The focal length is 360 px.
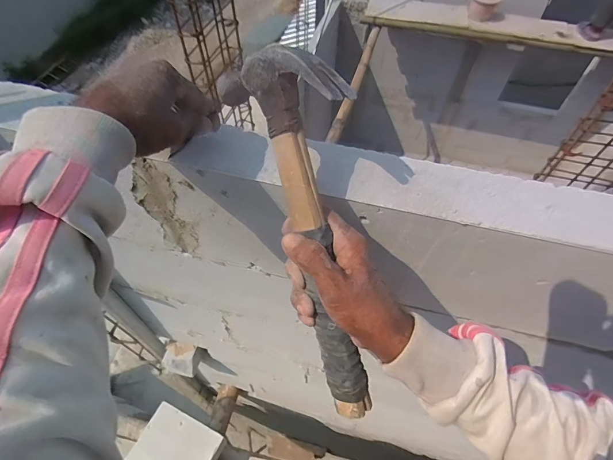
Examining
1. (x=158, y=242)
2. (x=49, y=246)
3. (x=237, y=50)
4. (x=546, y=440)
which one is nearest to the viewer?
(x=49, y=246)

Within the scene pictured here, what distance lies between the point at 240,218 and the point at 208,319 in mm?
437

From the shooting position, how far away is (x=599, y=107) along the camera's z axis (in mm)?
1178

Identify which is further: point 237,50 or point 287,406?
point 237,50

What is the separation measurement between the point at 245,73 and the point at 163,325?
0.777 meters

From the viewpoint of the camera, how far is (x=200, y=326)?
0.850 m

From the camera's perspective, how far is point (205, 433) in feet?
3.519

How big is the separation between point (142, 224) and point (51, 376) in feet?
1.177

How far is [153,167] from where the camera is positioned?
395mm

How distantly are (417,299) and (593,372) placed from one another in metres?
0.302

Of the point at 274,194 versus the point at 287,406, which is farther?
the point at 287,406

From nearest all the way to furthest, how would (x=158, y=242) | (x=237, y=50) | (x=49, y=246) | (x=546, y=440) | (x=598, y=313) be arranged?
(x=49, y=246)
(x=546, y=440)
(x=598, y=313)
(x=158, y=242)
(x=237, y=50)

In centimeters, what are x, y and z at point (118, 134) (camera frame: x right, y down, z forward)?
(-12.8, -6.5, 24.7)

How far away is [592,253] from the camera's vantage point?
13.27 inches

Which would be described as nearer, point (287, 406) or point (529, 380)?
point (529, 380)

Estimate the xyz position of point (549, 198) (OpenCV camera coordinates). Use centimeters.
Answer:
(24.5, -3.2, 36.6)

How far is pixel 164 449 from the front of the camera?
3.443 feet

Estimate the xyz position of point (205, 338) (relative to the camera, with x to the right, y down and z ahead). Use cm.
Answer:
(-25.5, 27.2, 91.2)

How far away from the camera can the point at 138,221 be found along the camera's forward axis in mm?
505

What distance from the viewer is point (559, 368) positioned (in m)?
0.552

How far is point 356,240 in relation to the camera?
1.032ft

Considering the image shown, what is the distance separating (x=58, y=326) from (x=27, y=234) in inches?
2.07

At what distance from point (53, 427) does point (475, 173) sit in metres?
0.388
